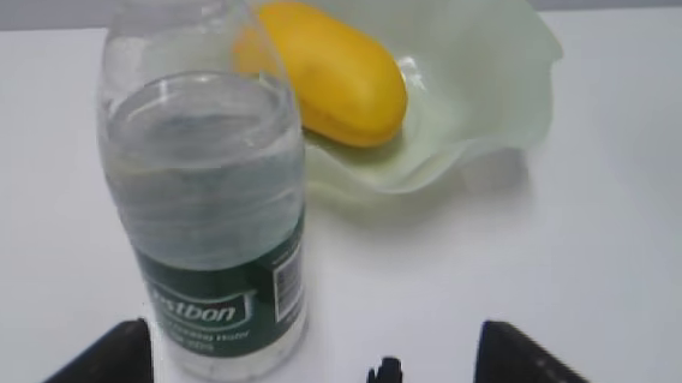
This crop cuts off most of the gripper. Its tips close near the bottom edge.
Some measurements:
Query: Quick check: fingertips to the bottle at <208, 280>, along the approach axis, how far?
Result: 5.0 cm
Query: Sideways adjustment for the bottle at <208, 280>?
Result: left: 3.0 cm
